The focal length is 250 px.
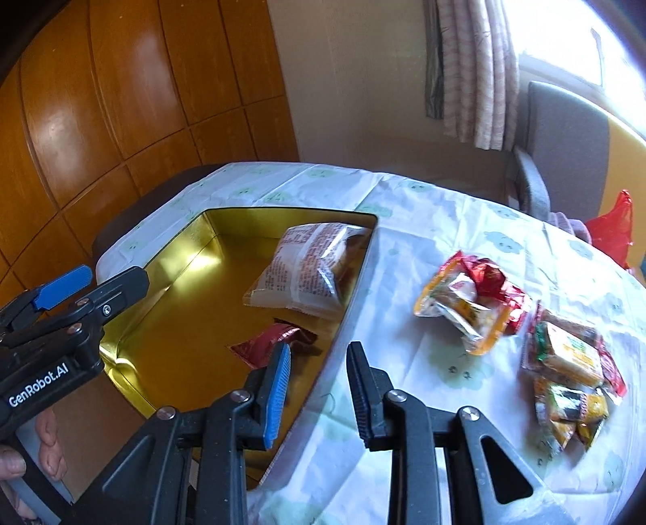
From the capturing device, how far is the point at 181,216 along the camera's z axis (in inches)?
19.54

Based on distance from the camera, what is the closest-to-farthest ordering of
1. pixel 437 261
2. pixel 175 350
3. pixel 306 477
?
pixel 306 477, pixel 175 350, pixel 437 261

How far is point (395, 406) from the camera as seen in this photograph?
0.068 metres

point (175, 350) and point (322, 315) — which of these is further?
point (175, 350)

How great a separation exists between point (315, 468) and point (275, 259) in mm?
187

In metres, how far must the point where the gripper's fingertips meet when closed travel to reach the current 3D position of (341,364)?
0.083

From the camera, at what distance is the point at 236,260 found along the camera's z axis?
0.333 m

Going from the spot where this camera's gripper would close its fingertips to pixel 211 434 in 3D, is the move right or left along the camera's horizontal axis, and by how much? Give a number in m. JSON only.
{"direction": "left", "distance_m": 0.032}

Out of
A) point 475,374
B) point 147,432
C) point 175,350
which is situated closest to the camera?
point 147,432

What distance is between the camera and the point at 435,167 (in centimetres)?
115.5

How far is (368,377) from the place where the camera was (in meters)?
0.083

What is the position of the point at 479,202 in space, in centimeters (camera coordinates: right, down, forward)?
(28.5, -13.8, 35.1)

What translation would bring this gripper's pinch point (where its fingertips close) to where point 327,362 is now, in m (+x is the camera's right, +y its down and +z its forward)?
(0.005, 0.015, 0.024)

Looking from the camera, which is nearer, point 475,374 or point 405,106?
point 475,374

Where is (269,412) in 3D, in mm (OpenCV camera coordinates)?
(-16, 43, 73)

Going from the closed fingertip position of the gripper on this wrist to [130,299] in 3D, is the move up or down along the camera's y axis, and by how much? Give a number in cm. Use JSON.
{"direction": "up", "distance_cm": 2.7}

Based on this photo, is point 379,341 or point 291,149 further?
point 291,149

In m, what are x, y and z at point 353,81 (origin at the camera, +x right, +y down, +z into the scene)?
(0.208, -1.154, 1.073)

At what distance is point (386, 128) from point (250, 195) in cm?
111.6

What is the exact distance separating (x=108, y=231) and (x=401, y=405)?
3.100 feet

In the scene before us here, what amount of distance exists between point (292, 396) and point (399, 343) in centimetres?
10.6

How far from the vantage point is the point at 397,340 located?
0.701 ft

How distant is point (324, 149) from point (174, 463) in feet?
5.885

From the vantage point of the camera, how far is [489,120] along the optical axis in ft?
2.027

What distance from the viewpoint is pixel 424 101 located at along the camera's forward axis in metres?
0.935

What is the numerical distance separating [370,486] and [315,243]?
0.214 meters

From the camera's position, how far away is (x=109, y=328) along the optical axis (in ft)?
0.767
